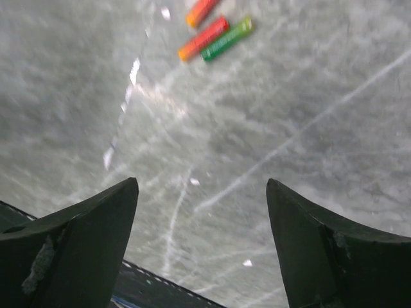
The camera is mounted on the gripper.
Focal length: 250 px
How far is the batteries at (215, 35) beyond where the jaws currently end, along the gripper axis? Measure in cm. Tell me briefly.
Something like 10.2 centimeters.
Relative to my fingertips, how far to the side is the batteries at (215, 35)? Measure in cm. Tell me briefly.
Looks like 0.8 centimeters right.
